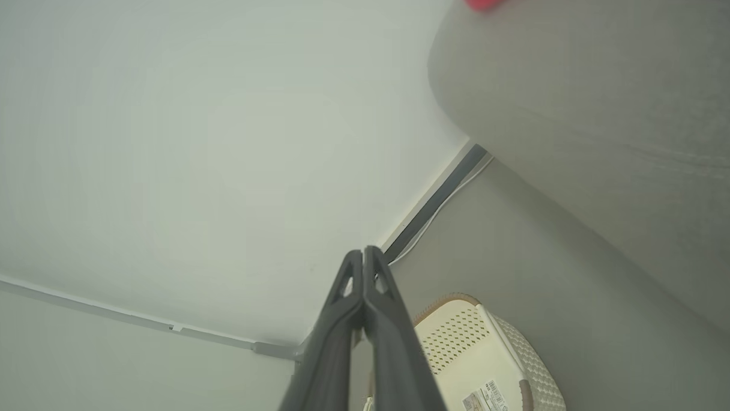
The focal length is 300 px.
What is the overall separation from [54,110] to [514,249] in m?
0.946

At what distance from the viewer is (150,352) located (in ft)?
2.649

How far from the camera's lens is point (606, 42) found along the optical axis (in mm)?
186

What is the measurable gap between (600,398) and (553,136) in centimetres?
39.2

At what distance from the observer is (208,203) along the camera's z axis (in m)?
0.719

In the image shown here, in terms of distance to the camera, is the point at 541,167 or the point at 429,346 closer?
the point at 541,167

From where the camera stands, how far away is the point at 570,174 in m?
0.223

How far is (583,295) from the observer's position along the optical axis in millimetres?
454

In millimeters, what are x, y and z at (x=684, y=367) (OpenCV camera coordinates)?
(382, 191, 323)

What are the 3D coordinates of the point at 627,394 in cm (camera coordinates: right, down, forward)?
(34.0, 24.4, 35.5)

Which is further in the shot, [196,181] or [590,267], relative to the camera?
[196,181]

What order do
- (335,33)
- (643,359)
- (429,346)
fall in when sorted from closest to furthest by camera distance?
(643,359)
(429,346)
(335,33)

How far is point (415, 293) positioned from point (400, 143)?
0.391m

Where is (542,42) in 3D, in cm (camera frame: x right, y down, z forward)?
(13.9, -12.7, 24.1)

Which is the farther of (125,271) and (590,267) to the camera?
(125,271)

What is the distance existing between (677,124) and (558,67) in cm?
10.1

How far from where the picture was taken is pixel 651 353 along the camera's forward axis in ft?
1.164

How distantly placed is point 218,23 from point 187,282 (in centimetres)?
65.1

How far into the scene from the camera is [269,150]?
68.9 cm

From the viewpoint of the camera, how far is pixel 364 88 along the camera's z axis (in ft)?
2.187

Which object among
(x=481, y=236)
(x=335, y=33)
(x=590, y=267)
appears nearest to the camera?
(x=590, y=267)

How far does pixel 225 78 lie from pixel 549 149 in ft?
1.951

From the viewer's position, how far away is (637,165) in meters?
0.164
